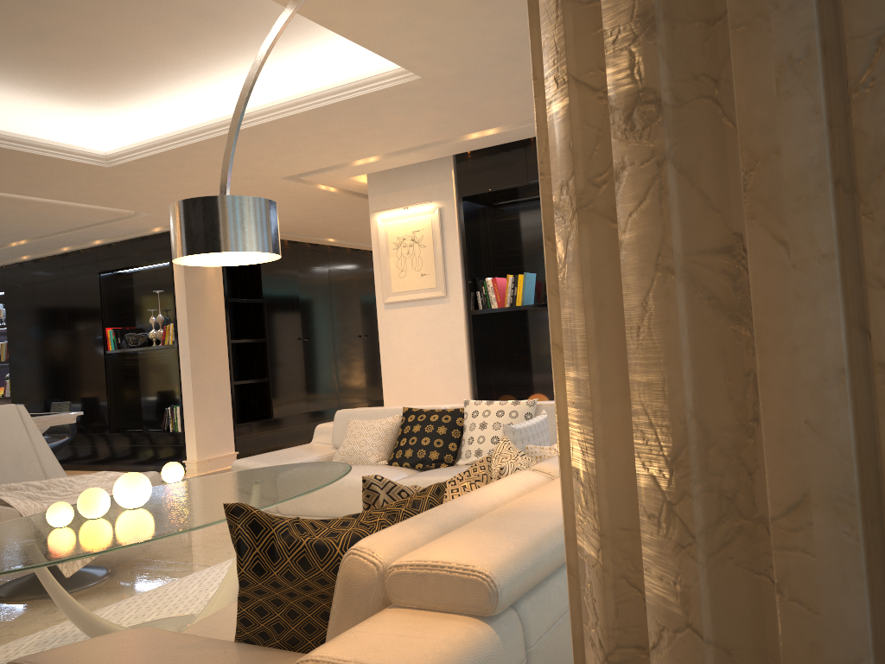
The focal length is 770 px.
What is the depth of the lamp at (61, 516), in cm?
278.2
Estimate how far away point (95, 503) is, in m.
2.845
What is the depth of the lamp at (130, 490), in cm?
305.3
